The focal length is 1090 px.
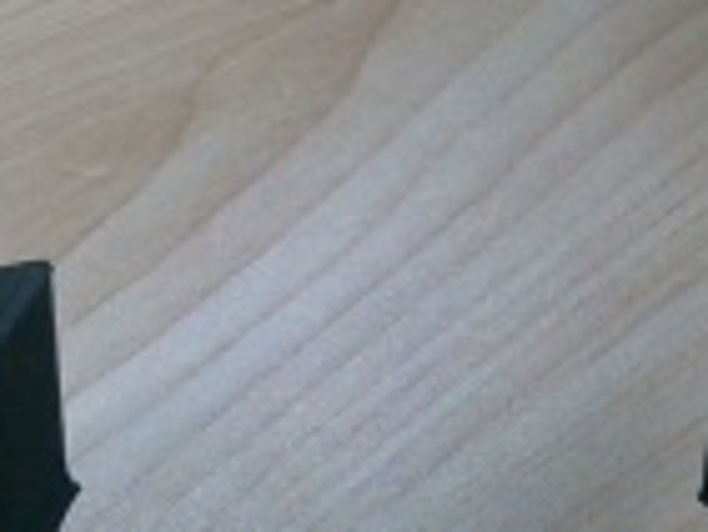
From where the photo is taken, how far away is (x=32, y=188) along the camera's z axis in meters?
0.171

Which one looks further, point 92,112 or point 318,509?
point 92,112

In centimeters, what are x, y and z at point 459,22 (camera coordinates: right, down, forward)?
(1.9, -4.4, 19.9)

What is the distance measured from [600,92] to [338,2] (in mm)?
50

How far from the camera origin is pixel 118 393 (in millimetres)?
146

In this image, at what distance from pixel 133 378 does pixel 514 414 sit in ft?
0.170

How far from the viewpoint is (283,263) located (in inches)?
6.35

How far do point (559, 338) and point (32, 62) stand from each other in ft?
0.340

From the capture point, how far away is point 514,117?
7.19 inches

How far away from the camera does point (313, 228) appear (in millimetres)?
166

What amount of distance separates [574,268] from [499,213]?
1.5cm

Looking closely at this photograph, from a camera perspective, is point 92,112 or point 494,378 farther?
point 92,112

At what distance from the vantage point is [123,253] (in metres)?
0.162

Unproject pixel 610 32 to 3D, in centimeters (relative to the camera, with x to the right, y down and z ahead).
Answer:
(4.5, -4.1, 19.8)

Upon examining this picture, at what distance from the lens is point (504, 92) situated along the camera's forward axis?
7.36 inches

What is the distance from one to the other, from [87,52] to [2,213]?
0.040m

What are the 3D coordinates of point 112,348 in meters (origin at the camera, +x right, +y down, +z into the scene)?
(-0.034, 0.012, 0.151)

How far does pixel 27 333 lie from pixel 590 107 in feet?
0.390

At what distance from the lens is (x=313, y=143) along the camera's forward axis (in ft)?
0.585

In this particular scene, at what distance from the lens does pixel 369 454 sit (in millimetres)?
141
